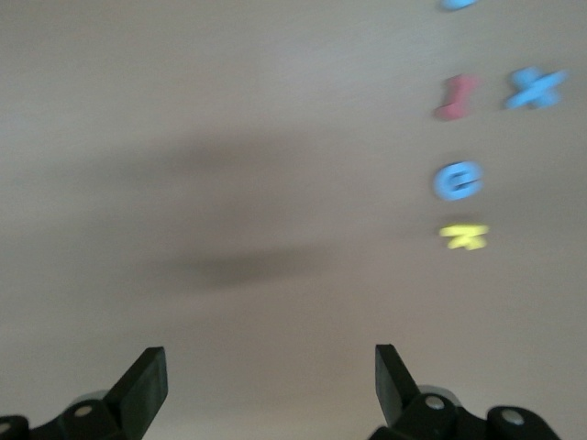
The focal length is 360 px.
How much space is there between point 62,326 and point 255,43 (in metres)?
0.326

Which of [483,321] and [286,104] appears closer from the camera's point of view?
[286,104]

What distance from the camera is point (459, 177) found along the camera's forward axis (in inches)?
11.71

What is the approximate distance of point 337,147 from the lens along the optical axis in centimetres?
29.5

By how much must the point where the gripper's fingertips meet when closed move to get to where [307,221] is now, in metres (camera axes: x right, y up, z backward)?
(0.022, 0.060, -0.152)

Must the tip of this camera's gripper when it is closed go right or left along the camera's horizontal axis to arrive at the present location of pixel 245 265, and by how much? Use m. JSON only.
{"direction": "left", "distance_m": 0.036}

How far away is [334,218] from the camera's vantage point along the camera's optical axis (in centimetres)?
31.5

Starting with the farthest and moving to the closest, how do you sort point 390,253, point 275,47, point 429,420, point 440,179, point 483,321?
point 483,321 → point 390,253 → point 440,179 → point 275,47 → point 429,420

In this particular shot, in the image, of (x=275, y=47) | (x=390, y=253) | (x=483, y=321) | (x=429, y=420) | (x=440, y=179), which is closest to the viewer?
(x=429, y=420)

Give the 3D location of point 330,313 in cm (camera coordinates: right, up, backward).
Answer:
(3.4, -8.9, -34.5)

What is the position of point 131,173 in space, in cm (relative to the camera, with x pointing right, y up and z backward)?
(-14.0, 4.1, -30.3)

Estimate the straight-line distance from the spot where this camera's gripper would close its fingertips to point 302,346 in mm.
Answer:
206

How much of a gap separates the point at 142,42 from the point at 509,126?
11.79 inches

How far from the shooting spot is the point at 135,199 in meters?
0.310

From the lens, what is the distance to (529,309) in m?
0.342

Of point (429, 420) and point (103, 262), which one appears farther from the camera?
point (103, 262)

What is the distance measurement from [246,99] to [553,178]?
0.880 ft

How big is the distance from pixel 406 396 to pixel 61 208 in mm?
322

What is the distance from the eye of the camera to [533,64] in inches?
10.77

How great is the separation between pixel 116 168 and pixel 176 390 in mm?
240

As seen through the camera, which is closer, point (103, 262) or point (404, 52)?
point (404, 52)

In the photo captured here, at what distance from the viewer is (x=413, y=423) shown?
0.312 feet

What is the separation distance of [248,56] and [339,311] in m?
0.240

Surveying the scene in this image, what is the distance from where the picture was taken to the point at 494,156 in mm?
296

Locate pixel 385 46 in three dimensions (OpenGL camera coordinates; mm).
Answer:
(69, 134, -270)

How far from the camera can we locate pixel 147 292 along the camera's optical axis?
1.114 feet

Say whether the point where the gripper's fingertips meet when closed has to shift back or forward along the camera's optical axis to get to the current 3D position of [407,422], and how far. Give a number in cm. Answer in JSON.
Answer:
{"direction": "back", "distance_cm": 6.8}
